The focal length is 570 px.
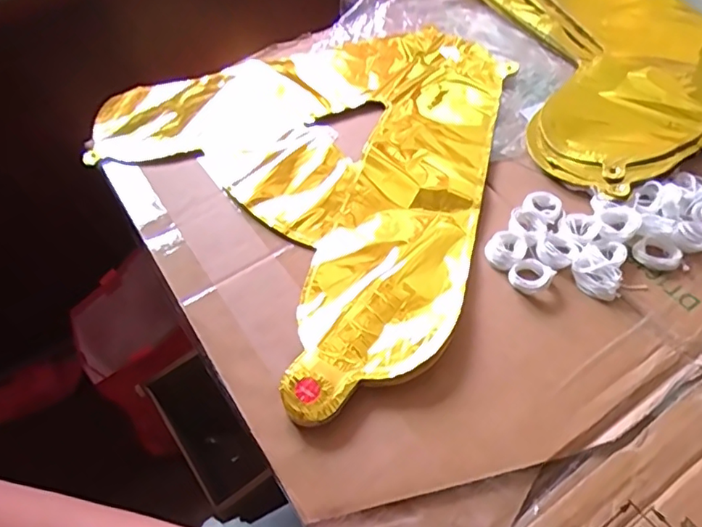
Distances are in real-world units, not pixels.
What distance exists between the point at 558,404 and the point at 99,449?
3.442 feet

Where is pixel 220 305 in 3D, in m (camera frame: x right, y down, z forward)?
(-0.095, 0.031, 0.413)

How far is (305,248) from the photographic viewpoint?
0.44 meters

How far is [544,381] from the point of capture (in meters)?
0.35

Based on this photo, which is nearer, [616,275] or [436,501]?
[436,501]

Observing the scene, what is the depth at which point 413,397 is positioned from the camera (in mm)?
358

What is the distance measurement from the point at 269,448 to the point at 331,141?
0.959 ft

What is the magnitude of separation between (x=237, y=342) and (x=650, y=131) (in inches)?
14.61

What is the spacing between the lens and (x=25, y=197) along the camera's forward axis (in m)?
0.62

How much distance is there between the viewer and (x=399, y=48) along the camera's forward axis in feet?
1.92

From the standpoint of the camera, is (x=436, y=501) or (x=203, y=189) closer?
(x=436, y=501)

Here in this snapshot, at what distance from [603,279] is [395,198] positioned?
16.7 cm

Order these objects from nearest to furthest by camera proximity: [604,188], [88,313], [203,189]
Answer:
[604,188] < [203,189] < [88,313]

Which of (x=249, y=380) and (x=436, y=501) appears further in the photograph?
(x=249, y=380)

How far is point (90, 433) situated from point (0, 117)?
876 mm

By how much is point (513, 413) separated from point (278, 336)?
16.0 centimetres

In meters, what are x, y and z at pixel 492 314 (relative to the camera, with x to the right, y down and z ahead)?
(0.095, 0.035, 0.385)

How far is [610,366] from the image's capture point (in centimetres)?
36.0

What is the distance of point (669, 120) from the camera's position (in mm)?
477

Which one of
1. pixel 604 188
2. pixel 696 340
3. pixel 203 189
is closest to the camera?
pixel 696 340

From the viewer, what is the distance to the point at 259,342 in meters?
0.39

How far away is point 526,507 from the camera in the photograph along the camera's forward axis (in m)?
0.32

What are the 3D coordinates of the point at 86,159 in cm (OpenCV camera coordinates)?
(-25.1, -9.9, 54.0)
